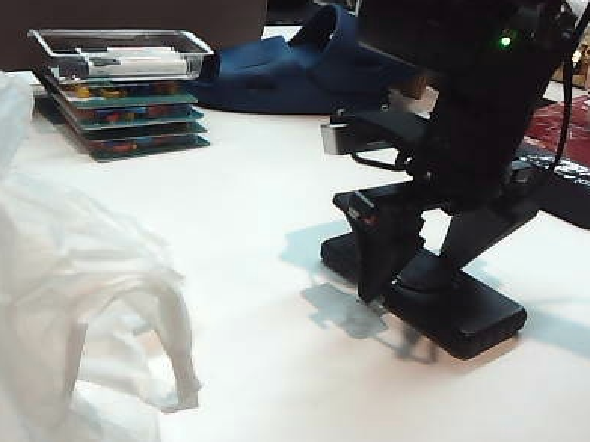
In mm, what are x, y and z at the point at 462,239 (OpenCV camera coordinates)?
(119, 13, 499)

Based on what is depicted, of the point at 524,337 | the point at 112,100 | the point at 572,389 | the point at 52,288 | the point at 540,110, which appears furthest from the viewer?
the point at 540,110

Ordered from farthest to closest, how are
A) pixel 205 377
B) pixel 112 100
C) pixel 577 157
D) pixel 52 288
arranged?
pixel 577 157 > pixel 112 100 > pixel 205 377 > pixel 52 288

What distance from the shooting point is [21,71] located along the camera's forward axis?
779 mm

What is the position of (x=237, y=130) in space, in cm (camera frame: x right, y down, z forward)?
(-6.5, -10.2, 76.9)

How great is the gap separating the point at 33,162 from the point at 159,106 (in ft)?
0.462

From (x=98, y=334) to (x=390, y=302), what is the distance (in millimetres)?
203

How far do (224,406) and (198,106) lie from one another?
0.515m

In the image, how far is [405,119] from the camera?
0.493m

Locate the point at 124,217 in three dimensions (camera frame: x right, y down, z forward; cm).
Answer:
(-13.9, -0.2, 55.2)

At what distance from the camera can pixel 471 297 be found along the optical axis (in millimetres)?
482

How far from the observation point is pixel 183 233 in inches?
21.38

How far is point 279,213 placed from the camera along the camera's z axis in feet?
1.958

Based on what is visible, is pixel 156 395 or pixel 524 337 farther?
pixel 524 337

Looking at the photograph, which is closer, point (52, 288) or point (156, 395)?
point (52, 288)

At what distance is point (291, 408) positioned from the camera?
1.263 feet

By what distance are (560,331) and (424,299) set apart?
102 mm

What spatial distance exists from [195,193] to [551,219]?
33.4 centimetres

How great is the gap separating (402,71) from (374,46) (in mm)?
444

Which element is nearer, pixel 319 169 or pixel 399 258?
pixel 399 258

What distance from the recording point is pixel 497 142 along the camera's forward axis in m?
0.421

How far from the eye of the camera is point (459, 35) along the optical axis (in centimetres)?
39.5

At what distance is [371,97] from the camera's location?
86.3cm
